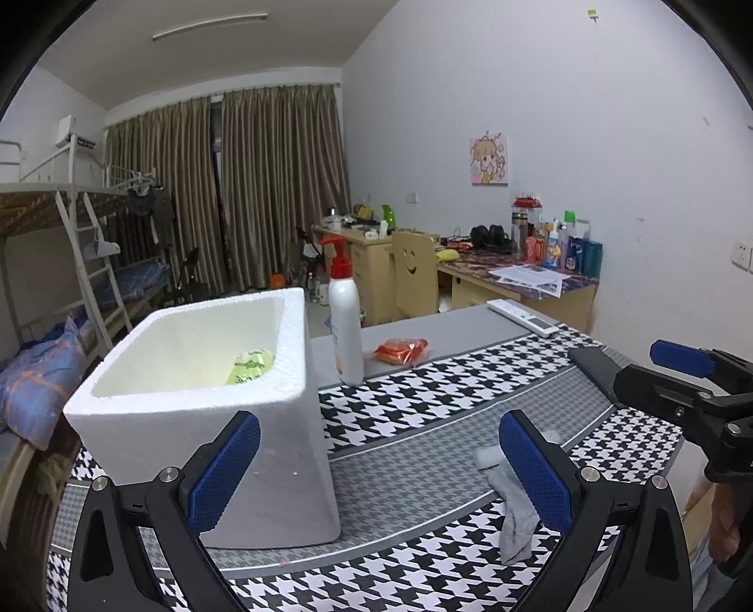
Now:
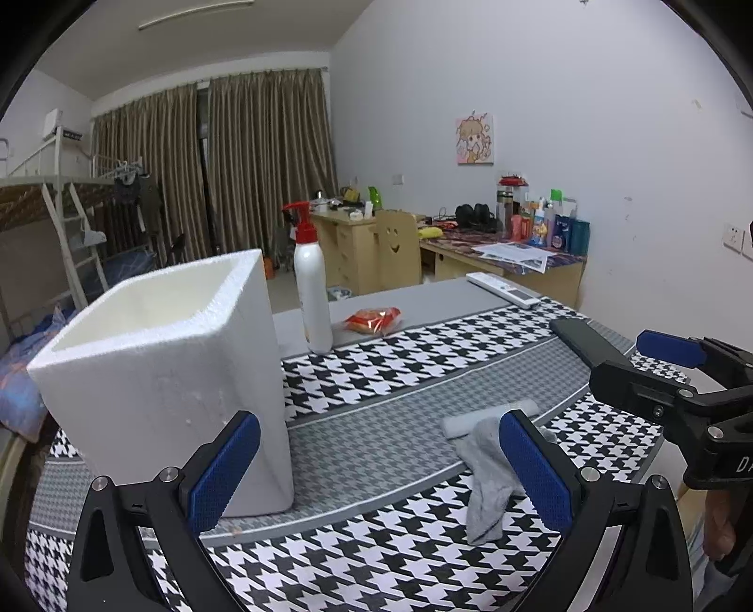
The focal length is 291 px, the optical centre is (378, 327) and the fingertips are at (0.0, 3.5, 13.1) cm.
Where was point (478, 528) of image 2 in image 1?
[511, 550]
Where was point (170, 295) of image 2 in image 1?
[208, 330]
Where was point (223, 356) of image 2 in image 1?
[302, 417]
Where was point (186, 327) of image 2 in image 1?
[258, 388]
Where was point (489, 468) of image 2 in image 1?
[519, 497]
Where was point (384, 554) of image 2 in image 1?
[428, 577]
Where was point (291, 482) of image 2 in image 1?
[337, 514]
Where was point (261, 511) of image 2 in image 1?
[309, 541]
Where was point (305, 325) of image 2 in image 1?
[337, 357]
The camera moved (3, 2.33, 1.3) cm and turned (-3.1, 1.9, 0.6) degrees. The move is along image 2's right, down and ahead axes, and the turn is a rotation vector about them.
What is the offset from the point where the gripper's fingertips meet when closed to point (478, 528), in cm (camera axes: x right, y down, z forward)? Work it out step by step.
Match in image 1: (511, 550)
Lens distortion: too large to triangulate
Depth ~ 15.3 cm
Right of the camera ~ 6.8 cm
Down from the camera ~ 13.6 cm
Offset = (right, down, depth) - fingertips = (6.8, 13.6, 15.3) - (0.0, 3.5, 13.1) = (6.8, 10.1, 2.2) cm
If I closed now, would that point be between the fingertips? no
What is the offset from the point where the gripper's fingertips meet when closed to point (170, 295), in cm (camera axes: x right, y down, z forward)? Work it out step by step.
Match in image 1: (208, 330)
Lens distortion: too large to triangulate
Depth ~ 23.5 cm
Right of the camera ~ -20.9 cm
Down from the camera ~ -3.2 cm
Offset = (right, down, depth) - fingertips = (-20.9, -3.2, 23.5) - (0.0, 3.5, 13.1) = (-20.9, -6.7, 10.4) cm
If I closed now, would that point be between the fingertips? no
